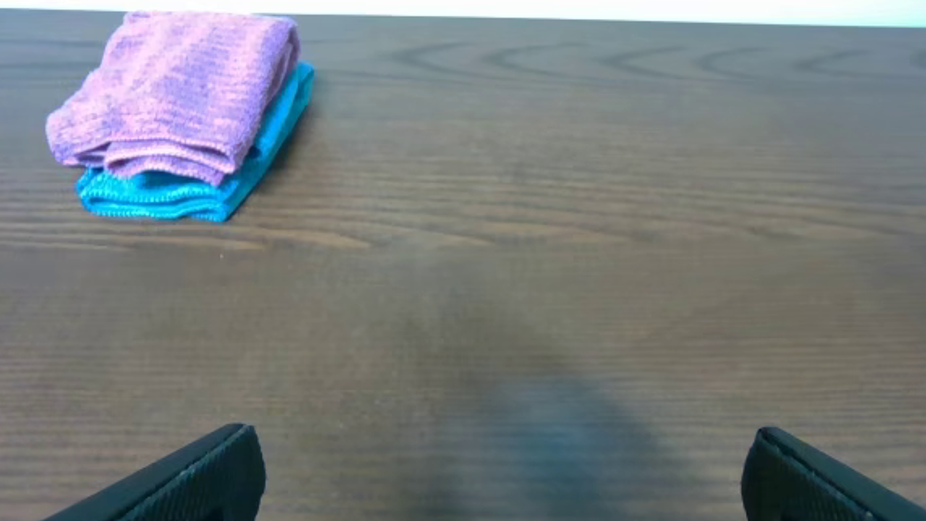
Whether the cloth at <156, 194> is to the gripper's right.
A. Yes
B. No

B.

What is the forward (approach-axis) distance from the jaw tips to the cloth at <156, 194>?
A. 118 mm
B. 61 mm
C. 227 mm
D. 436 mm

C.

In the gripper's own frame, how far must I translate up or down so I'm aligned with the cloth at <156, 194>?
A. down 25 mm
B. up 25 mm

A.

